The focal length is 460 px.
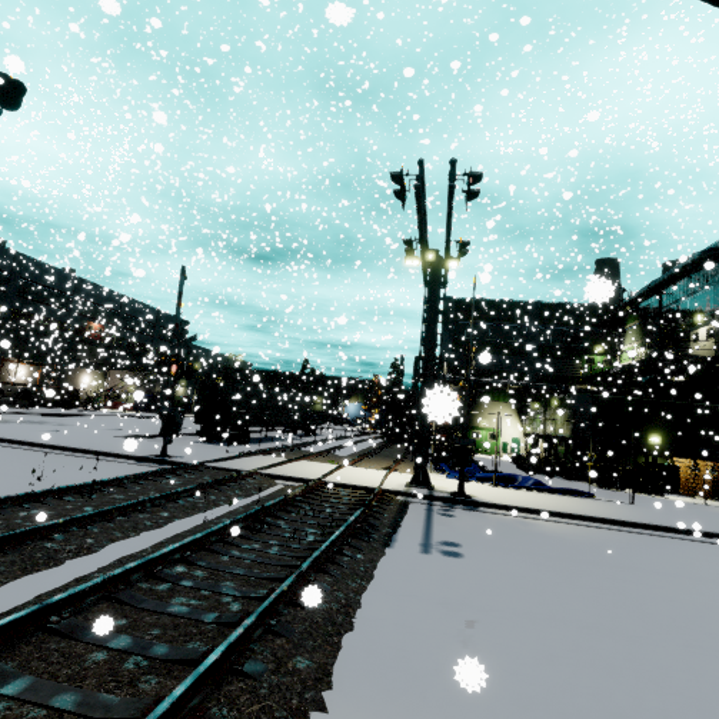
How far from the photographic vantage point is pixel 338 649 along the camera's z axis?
5.30m

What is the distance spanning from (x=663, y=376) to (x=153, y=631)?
3435 centimetres

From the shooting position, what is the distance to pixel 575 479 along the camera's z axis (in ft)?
89.2

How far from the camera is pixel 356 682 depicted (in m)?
4.70

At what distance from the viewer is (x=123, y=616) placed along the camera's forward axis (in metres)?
5.35

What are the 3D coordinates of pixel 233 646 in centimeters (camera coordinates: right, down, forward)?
(-125, 283, 464)

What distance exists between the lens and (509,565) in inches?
368

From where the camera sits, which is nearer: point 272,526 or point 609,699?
point 609,699

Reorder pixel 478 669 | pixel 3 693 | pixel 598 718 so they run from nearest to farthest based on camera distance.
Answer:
1. pixel 478 669
2. pixel 3 693
3. pixel 598 718

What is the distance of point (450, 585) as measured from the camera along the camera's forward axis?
7822mm

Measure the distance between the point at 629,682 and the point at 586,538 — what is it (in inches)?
316

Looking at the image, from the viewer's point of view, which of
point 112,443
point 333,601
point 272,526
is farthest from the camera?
point 112,443

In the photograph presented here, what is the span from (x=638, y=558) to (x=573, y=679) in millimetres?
7215

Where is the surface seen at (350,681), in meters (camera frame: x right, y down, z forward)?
(-0.09, 3.20, 4.72)

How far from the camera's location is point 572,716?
4.56 metres

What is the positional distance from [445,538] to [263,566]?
16.5ft

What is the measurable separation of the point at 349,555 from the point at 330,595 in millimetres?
1811

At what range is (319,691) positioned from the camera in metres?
4.48

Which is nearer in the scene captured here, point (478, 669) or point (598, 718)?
point (478, 669)

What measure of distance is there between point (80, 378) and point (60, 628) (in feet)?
191

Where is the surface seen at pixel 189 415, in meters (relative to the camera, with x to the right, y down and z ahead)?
(-23.10, 7.44, 62.06)

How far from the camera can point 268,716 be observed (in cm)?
396

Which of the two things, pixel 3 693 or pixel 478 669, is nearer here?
pixel 478 669
